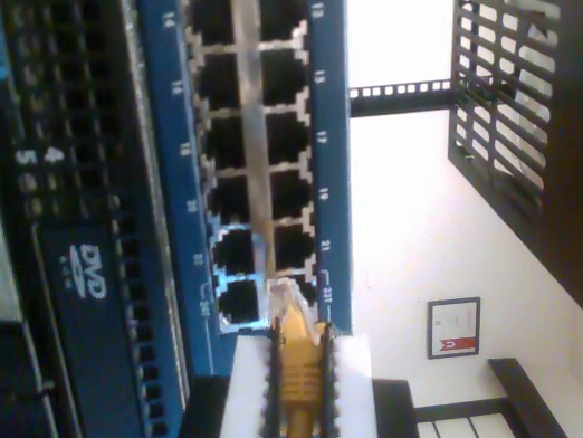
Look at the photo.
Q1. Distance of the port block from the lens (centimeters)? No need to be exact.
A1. 16 centimetres

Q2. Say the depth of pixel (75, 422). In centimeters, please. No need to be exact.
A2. 17 centimetres

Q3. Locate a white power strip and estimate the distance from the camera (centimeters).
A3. white power strip not found

